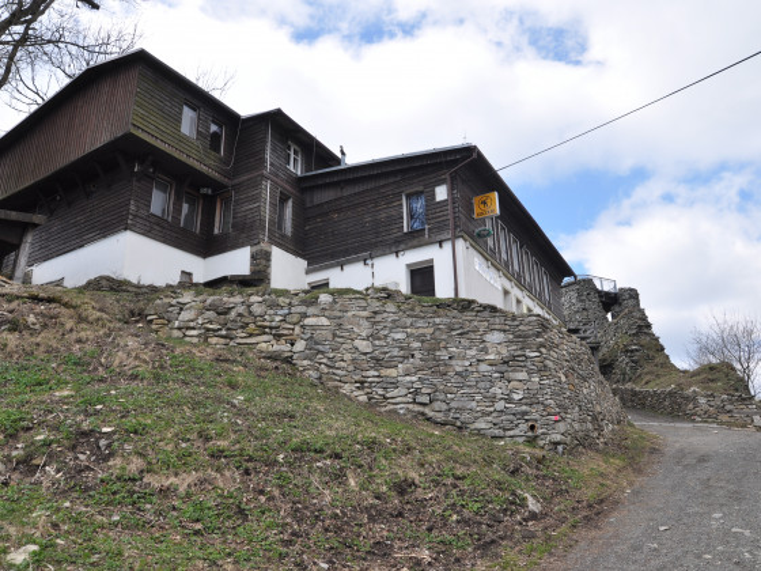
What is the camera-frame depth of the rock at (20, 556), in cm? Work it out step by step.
Edge pixels: (8, 563), (39, 547)
Real size parallel to the image plane ≈ 28.5 cm
Size in pixels = √((39 - 8)² + (563 - 547)²) = 35 px
Focal length ≈ 530 px
Depth = focal length · real size / size in pixels = 530 · 28.5 / 35 = 431.6 cm
